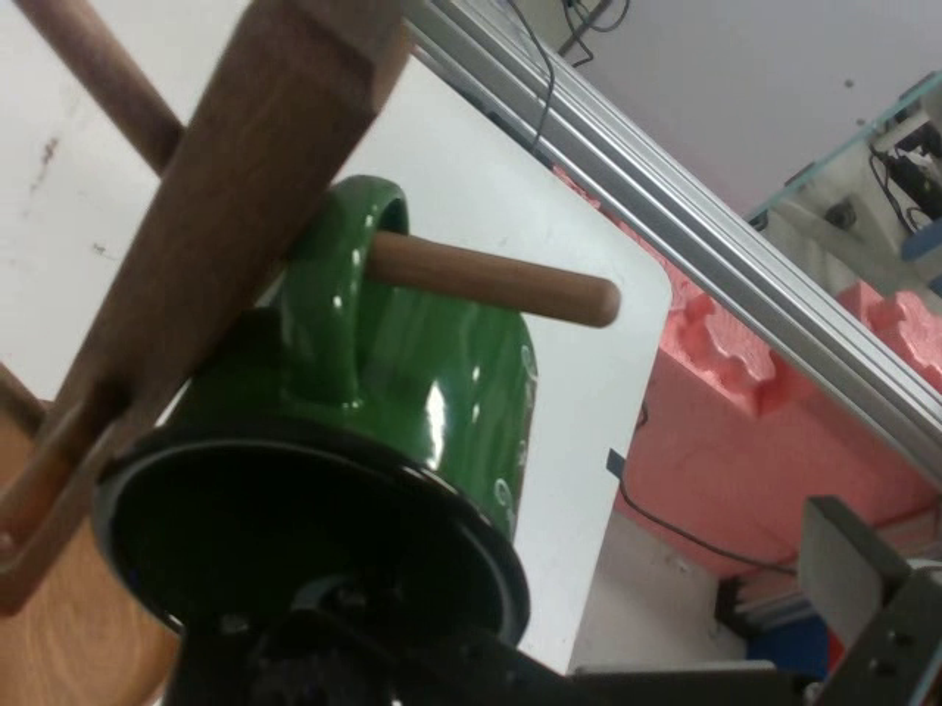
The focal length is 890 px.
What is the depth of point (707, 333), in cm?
109.9
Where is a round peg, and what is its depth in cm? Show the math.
Position in the image: (492, 280)
Edges: (370, 253), (619, 307)
Size in the image = √((619 − 370)² + (307 − 253)²) = 255 px
Real size ≈ 4.6 cm
Distance = focal length × real size / size in the image = 890 × 4.6 / 255 = 16.1 cm
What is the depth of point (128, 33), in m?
0.539
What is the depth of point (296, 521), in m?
0.190
